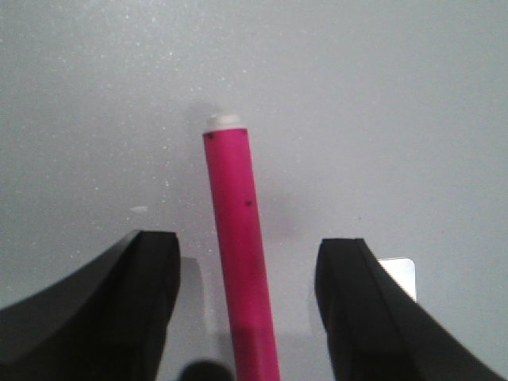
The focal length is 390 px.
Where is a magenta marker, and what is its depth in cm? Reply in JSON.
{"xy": [226, 139], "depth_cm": 13.0}
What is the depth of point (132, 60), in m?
0.141
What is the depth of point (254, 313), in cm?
13.5
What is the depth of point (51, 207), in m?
0.140
